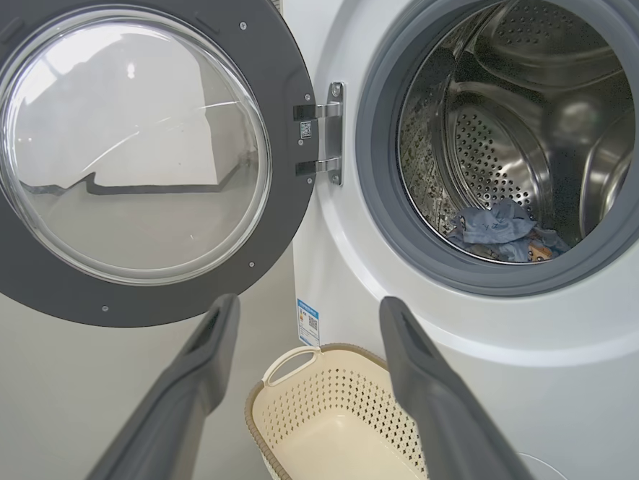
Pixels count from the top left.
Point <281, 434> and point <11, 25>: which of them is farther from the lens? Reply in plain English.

Point <281, 434> is further.

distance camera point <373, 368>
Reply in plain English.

About 54.9 cm from the camera.

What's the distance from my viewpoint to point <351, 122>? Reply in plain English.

Its depth is about 48.2 cm.

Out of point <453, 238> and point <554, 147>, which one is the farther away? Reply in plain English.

It would be point <554, 147>.

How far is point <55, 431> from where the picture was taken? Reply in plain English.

About 53.0 cm from the camera.

